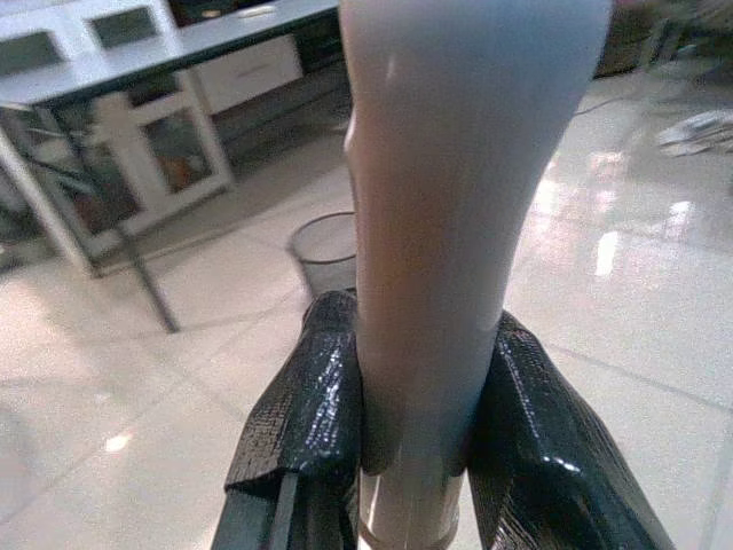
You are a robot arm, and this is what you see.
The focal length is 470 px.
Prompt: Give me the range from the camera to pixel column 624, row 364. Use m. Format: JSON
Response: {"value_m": 0.925}

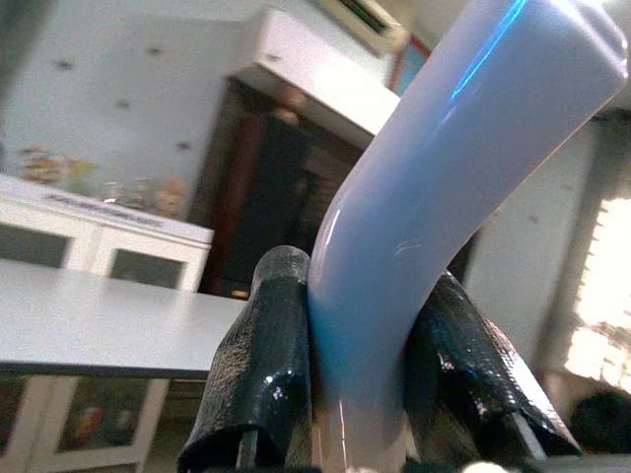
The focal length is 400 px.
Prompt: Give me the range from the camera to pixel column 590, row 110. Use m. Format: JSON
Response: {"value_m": 0.063}

